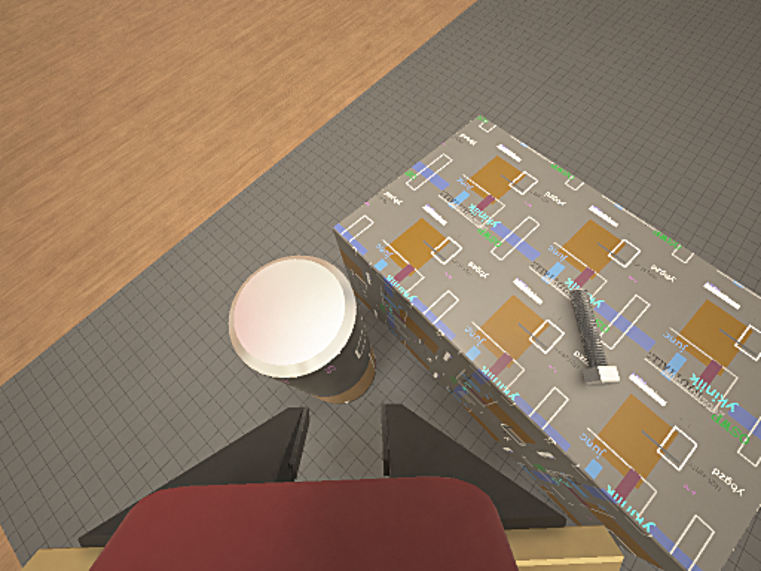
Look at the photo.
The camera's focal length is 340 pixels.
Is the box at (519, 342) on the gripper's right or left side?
right
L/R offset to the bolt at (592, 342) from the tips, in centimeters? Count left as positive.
-10.5
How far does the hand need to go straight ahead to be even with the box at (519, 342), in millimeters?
56
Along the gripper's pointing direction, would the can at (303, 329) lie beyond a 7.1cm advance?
no
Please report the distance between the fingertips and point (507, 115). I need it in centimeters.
36.1
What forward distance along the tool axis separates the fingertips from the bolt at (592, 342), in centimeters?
4.6
